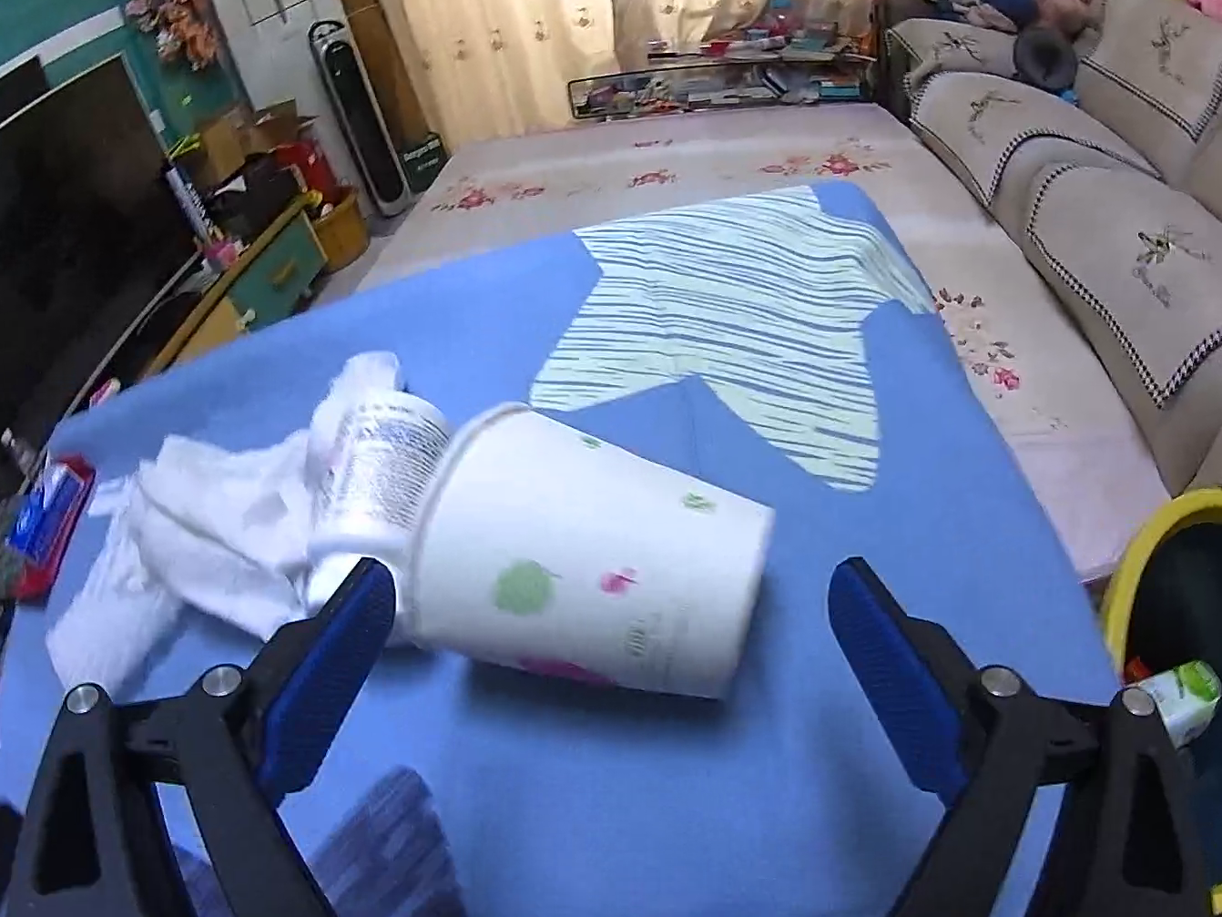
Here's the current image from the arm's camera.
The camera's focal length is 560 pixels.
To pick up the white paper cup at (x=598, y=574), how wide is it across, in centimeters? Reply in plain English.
The breadth of the white paper cup at (x=598, y=574) is about 6.3 centimeters.
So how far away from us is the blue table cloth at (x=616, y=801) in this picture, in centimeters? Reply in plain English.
The camera sees the blue table cloth at (x=616, y=801) at a depth of 13.0 centimeters.
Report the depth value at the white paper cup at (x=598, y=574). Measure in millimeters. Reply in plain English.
The depth of the white paper cup at (x=598, y=574) is 127 millimeters.
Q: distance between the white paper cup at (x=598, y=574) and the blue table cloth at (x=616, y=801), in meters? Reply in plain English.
The 3D distance between the white paper cup at (x=598, y=574) and the blue table cloth at (x=616, y=801) comes to 0.072 meters.
